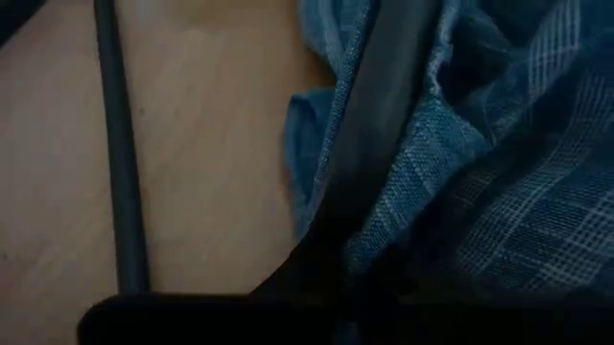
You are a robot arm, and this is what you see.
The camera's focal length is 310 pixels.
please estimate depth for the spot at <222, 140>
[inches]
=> 6.1 inches.
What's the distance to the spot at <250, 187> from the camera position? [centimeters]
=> 14.5 centimeters.
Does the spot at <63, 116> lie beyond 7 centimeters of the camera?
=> Yep.
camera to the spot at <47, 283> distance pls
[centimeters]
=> 11.2 centimeters.
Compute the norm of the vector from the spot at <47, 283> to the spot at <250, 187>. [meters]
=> 0.083 meters.
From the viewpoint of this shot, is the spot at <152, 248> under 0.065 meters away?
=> Nope.
